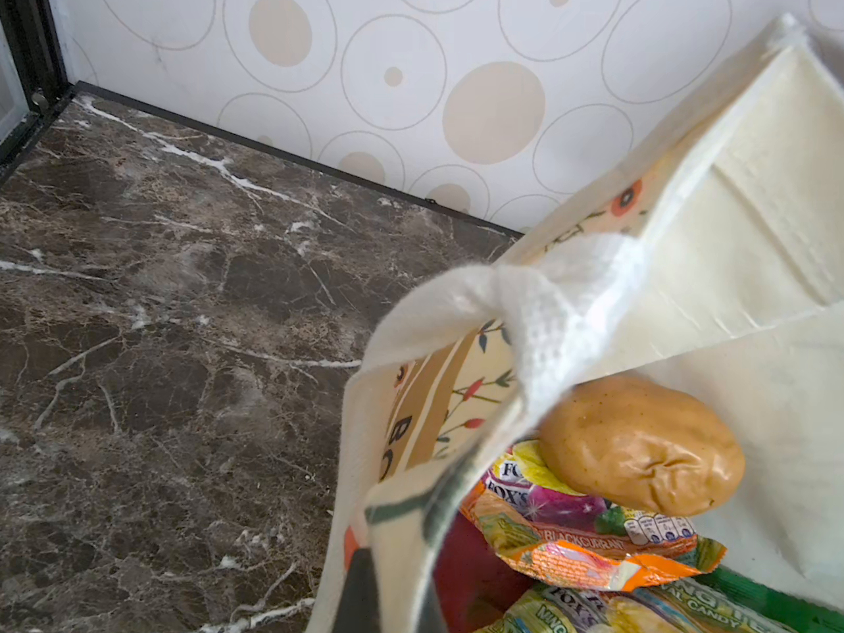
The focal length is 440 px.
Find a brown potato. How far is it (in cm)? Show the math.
Position in the image: (634, 443)
Opposite edges: (623, 505), (663, 387)
Size in the image = sqrt((663 - 623)^2 + (505 - 387)^2) = 125 px
True size: about 5.8 cm
Distance from the camera = focal length * true size / size in the image = 440 * 5.8 / 125 = 20.4 cm
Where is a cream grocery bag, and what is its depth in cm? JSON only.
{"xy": [761, 216], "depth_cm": 12.4}
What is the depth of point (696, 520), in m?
0.250
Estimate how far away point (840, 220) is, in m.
0.115
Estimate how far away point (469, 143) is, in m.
0.489
